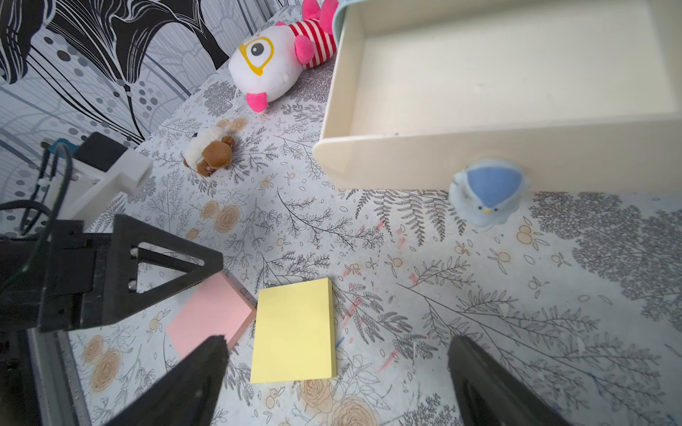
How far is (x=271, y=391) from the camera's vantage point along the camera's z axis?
0.21 metres

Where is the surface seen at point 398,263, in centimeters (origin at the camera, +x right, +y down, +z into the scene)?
(5.8, 4.5, 22.9)

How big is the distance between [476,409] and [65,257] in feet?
0.79

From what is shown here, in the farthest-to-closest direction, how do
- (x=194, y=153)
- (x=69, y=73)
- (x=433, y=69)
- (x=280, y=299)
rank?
(x=69, y=73) > (x=194, y=153) > (x=280, y=299) > (x=433, y=69)

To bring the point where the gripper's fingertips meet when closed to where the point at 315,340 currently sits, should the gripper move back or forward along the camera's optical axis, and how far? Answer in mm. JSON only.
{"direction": "forward", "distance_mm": 114}

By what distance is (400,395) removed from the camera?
7.19 inches

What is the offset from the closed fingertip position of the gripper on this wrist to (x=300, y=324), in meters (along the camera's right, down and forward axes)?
(-0.035, 0.045, 0.125)

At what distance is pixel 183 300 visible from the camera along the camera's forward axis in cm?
28.5

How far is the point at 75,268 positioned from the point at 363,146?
201 millimetres

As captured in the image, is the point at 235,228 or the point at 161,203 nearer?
the point at 235,228

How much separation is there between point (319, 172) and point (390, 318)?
185 millimetres

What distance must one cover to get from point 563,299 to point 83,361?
50.1 cm

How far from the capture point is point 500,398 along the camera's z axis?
0.222 feet

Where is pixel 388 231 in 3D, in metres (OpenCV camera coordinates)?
(0.052, 0.018, 0.247)

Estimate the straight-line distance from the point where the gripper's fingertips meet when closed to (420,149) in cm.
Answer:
8.6

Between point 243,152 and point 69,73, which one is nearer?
point 243,152

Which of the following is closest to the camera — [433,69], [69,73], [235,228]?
[433,69]

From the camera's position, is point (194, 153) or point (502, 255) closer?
point (502, 255)

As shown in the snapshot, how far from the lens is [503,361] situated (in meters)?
0.17

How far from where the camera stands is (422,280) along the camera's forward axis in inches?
8.49

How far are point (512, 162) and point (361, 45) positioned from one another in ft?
0.47

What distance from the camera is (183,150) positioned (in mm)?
439

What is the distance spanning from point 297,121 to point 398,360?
0.33 m

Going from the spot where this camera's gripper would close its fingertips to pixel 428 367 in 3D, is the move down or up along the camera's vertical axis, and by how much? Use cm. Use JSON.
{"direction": "down", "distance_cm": 6.1}

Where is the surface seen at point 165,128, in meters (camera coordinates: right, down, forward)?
(-0.362, -0.166, 0.501)

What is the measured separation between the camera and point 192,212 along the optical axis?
1.159ft

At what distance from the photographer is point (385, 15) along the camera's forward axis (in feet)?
0.56
